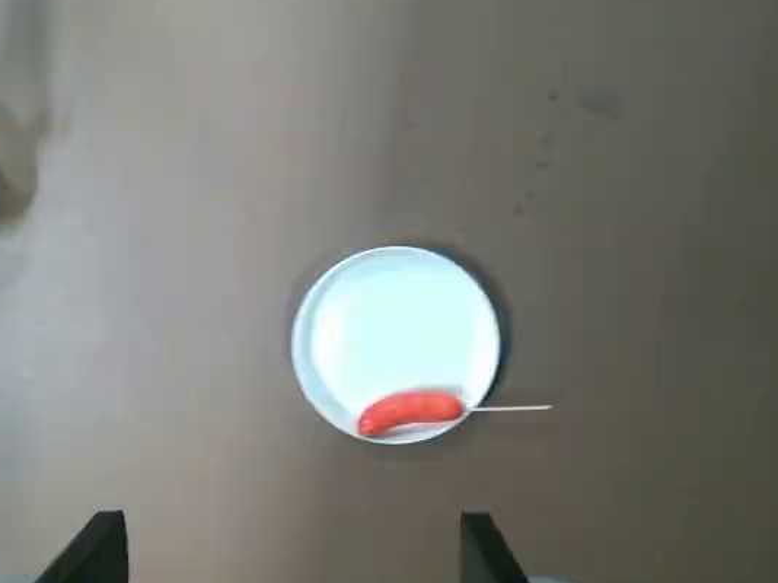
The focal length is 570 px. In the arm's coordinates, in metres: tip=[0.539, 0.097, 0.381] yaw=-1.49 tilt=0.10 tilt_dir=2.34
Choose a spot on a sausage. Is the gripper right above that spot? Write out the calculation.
Sausage: at (415, 405)
Where the gripper would land: (351, 307)
Offset right in the picture ~ 0.058 m
Offset up in the picture ~ -0.087 m
Picture right, in the arm's axes = (cos(yaw), sin(yaw)) = (cos(-1.49), sin(-1.49)) = (0.081, -0.997)
Picture up, in the arm's axes = (-sin(yaw), cos(yaw)) = (0.997, 0.081)
Move = offset right * picture right + offset up * picture up = 0.058 * (0.081, -0.997) + (-0.087) * (0.997, 0.081) = (-0.082, -0.065) m
Goal = tip + move = (0.539, 0.097) + (-0.082, -0.065) = (0.457, 0.032) m
Length of the move = sqrt((-0.082)**2 + (-0.065)**2) = 0.105 m
Lined up (within 0.02 m)? 0.105 >= 0.02, so no
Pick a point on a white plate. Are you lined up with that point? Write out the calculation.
White plate: at (395, 321)
Where the gripper would land: (351, 307)
Offset right in the picture ~ 0.040 m
Offset up in the picture ~ -0.013 m
Picture right, in the arm's axes = (cos(yaw), sin(yaw)) = (cos(-1.49), sin(-1.49)) = (0.081, -0.997)
Picture up, in the arm's axes = (-sin(yaw), cos(yaw)) = (0.997, 0.081)
Move = offset right * picture right + offset up * picture up = 0.040 * (0.081, -0.997) + (-0.013) * (0.997, 0.081) = (-0.010, -0.041) m
Goal = tip + move = (0.539, 0.097) + (-0.010, -0.041) = (0.529, 0.056) m
Length of the move = sqrt((-0.010)**2 + (-0.041)**2) = 0.042 m
Lined up (within 0.02 m)? 0.042 >= 0.02, so no
